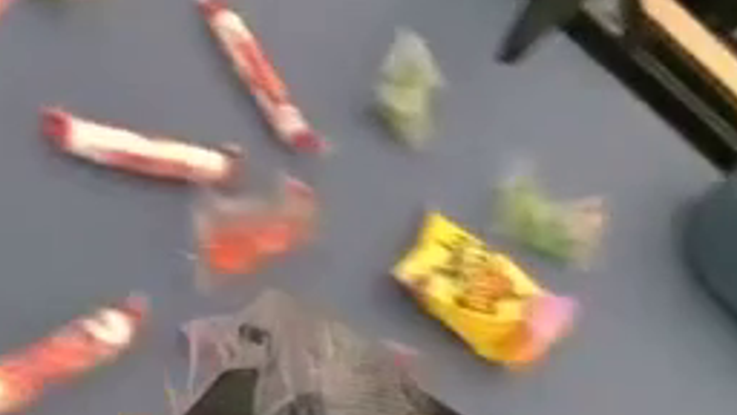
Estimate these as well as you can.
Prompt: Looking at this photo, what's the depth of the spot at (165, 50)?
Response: 374 millimetres

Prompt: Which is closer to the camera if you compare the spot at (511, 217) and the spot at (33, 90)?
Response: The spot at (33, 90)

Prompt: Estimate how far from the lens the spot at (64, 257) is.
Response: 293 millimetres

